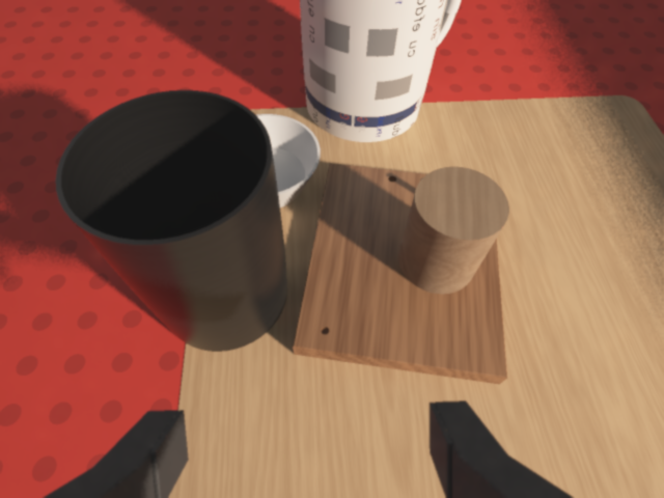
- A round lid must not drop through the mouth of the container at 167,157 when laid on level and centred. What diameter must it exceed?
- 75 millimeters.
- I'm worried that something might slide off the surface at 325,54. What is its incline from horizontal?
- 89°.
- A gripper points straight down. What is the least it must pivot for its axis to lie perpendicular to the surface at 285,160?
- 0°.
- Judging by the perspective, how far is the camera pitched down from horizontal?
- 58°.
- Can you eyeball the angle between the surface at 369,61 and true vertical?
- 1°.
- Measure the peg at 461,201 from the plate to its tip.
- 55 millimeters.
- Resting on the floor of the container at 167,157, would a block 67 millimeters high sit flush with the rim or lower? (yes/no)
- Yes.
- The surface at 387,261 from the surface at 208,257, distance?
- 125 millimeters.
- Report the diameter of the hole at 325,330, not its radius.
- 5 millimeters.
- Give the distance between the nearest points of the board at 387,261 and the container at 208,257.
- 10 millimeters.
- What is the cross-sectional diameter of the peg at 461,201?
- 45 millimeters.
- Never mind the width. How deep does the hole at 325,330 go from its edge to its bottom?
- 3 millimeters.
